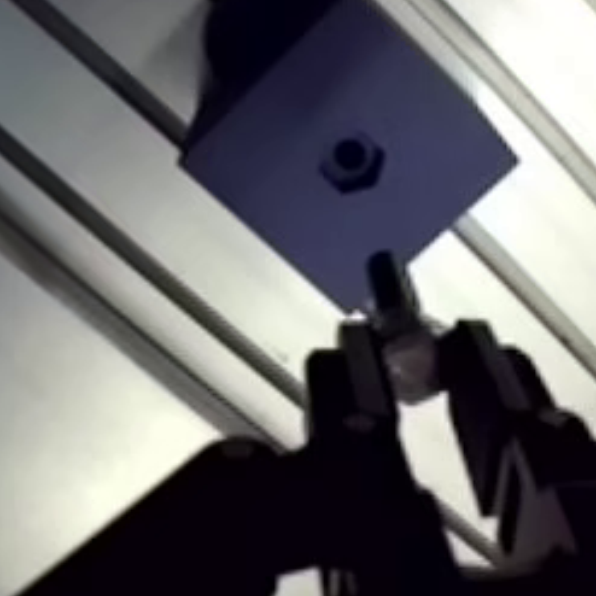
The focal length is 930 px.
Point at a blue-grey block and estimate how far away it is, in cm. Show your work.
Pixel: (343, 148)
Endpoints: (237, 216), (409, 40)
Apparent span = √((409 - 237)² + (216 - 40)²) = 246 px
Real span ≈ 7.4 cm
Distance = focal length × real span / apparent span = 930 × 7.4 / 246 = 28.0 cm
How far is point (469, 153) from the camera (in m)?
0.274
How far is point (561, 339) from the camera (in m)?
0.385
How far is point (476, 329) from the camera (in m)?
0.171
